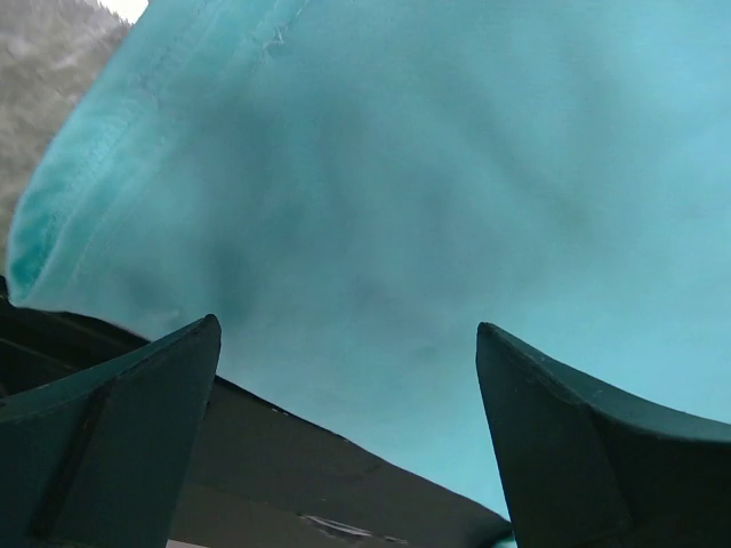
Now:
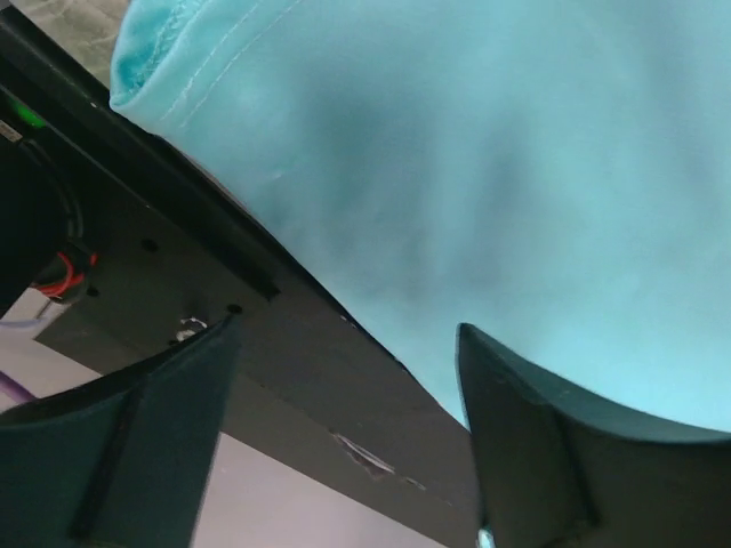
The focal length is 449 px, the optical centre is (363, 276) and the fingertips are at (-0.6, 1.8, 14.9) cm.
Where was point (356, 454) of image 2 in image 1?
[329, 529]
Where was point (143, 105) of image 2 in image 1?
[42, 291]
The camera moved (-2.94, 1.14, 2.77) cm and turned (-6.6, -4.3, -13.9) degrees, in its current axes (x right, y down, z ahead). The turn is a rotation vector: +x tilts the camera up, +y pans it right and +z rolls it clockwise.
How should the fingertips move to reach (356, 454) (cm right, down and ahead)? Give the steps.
Match in image 1: (329, 529)
Lens distortion: small
With the camera's turn undone = (329, 529) rotated by (6.6, 4.3, 13.9) degrees = (313, 453)
Disparity in x = 313 - 356 = -43 px
Pixels from centre = 313 - 363 = -50 px
Depth = (focal length * move right - pixels from centre * move ahead) / disparity = (449 * (-2.94) - (-50) * 2.77) / (-43) = (-1320.06 - (-138.5)) / (-43) = -1181.56 / (-43) = 27.5 cm
Right of the camera = (x - centre x) * depth / focal length = (356 - 363) * 27.5 / 449 = -0.4 cm
Down from the camera = (y - centre y) * depth / focal length = (454 - 276) * 27.5 / 449 = 10.9 cm
From the fingertips = (right, down, depth) - fingertips = (-0.4, 10.9, 27.5) - (-0.6, 1.8, 14.9) = (0.2, 9.1, 12.6) cm
Would the fingertips close on that exact spot? no
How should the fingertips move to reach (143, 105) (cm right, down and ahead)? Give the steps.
Match in image 1: (42, 291)
Lens distortion: small
With the camera's turn undone = (42, 291) rotated by (6.6, 4.3, 13.9) degrees = (98, 169)
Disparity in y = 169 - 105 = 64 px
Pixels from centre = 169 - 276 = -107 px
Depth = (focal length * move down - pixels from centre * move ahead) / disparity = (449 * 1.14 - (-107) * 2.77) / 64 = (511.86 - (-296.39)) / 64 = 808.25 / 64 = 12.6 cm
Right of the camera: about -6.3 cm
Down from the camera: about -4.9 cm
From the fingertips = (right, down, depth) - fingertips = (-6.3, -4.9, 12.6) - (-0.6, 1.8, 14.9) = (-5.7, -6.7, -2.3) cm
Would the fingertips close on that exact spot? no
